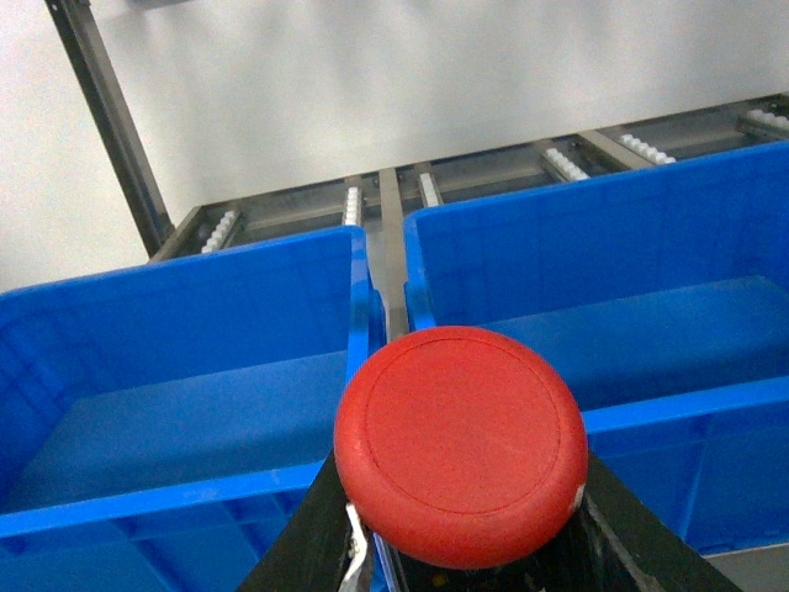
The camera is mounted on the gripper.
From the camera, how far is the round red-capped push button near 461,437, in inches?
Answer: 2.6
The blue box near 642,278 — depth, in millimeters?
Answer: 581
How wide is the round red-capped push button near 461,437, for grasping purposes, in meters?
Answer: 0.035
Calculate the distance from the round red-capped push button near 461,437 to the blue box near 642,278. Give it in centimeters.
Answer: 58.6
